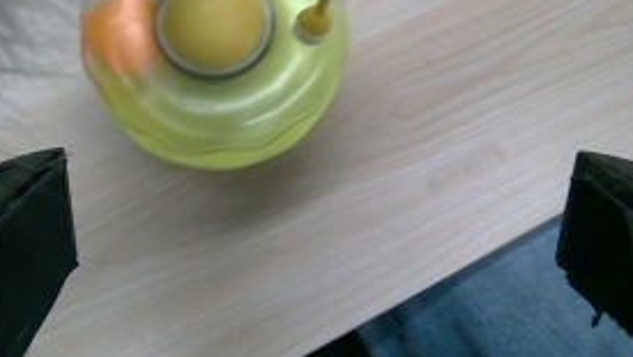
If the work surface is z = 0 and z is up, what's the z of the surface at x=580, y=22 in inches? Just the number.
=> 0.0
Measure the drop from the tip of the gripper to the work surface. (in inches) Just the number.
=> 3.8
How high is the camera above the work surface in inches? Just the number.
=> 8.2
